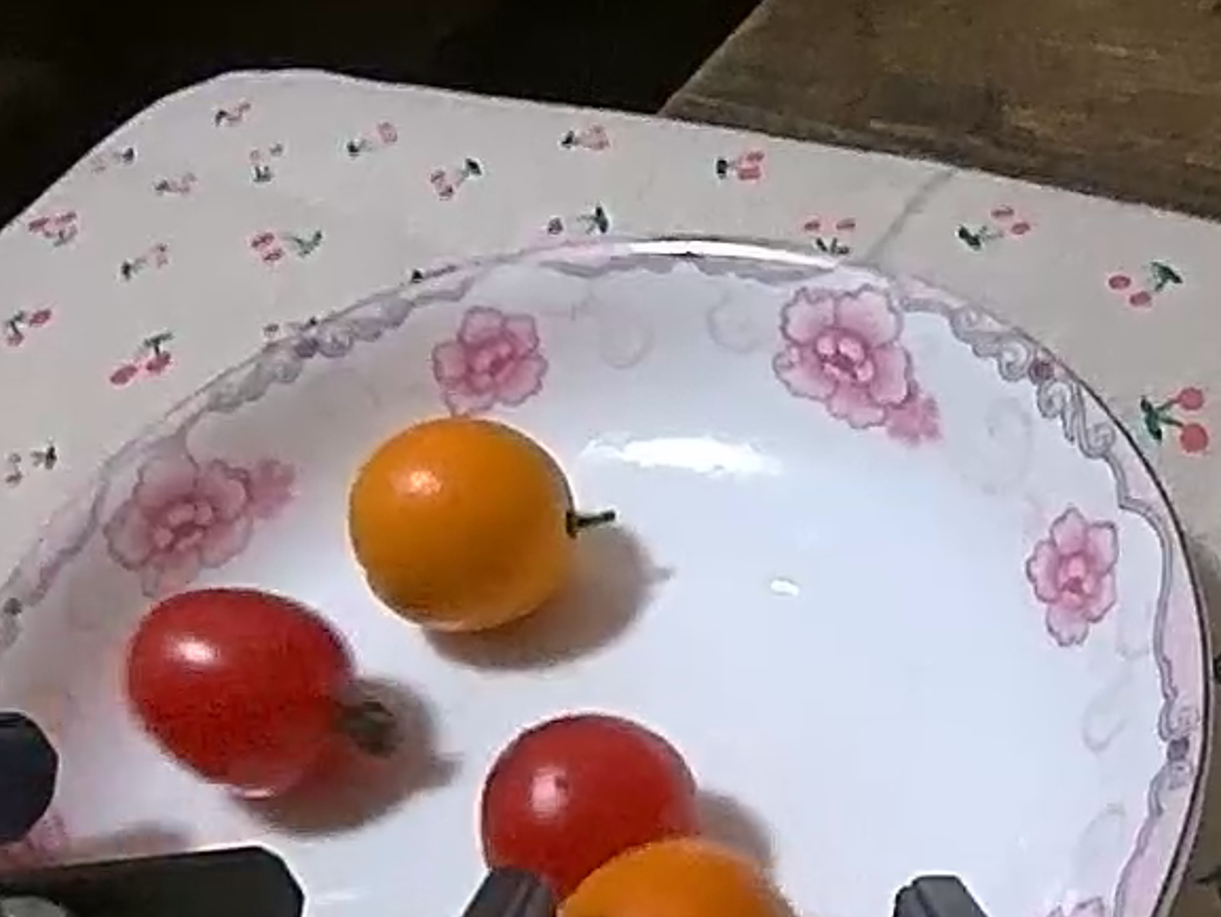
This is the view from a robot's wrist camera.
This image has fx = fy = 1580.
<question>Facing the camera, which way do I nudge the round tomato seen at (586, 795) so it gets nearer the oval tomato seen at (243, 687), my right or left?</question>
<answer>right</answer>
<question>With the camera looking straight north, which compass direction, west or east, leads from the round tomato seen at (586, 795) toward the oval tomato seen at (243, 687)?</question>
<answer>west</answer>
